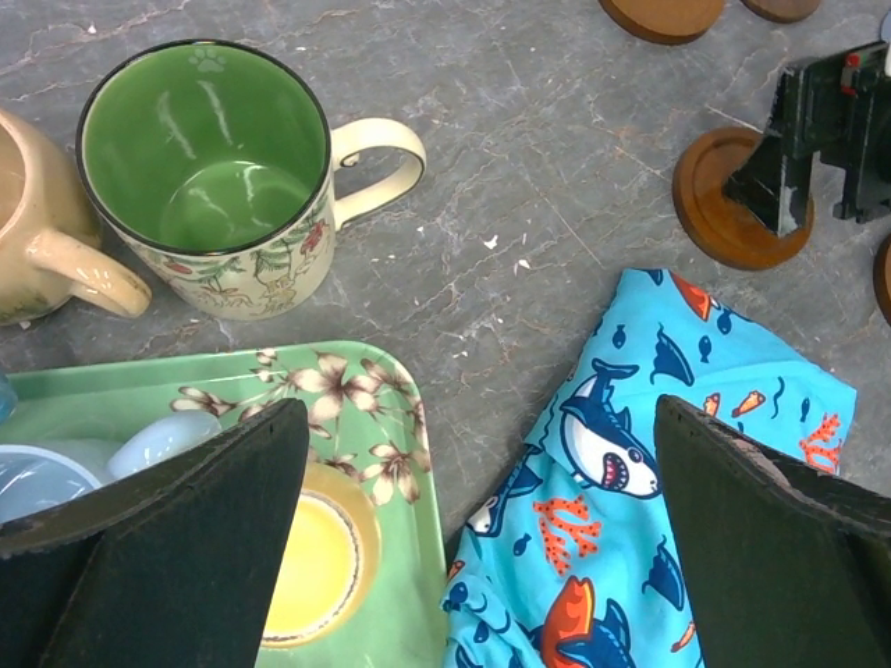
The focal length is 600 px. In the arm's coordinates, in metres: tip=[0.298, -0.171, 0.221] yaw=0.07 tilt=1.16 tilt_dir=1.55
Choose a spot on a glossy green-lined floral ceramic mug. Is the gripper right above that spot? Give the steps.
Glossy green-lined floral ceramic mug: at (209, 153)
Going straight down, the gripper lands at: (409, 463)
Offset right in the picture ≈ -0.115 m
Offset up in the picture ≈ 0.160 m
Picture right, in the arm's axes = (cos(yaw), sin(yaw)) = (cos(0.07), sin(0.07)) = (0.998, 0.070)
Picture up, in the arm's axes = (-sin(yaw), cos(yaw)) = (-0.070, 0.998)
Move = offset right × picture right + offset up × picture up = -0.115 × (0.998, 0.070) + 0.160 × (-0.070, 0.998) = (-0.126, 0.152) m
New position = tip + move = (0.298, -0.171) + (-0.126, 0.152) = (0.172, -0.019) m
Distance to move = √((-0.126)² + 0.152²) = 0.197 m
Lined up (within 0.02 m)? 0.197 ≥ 0.02, so no
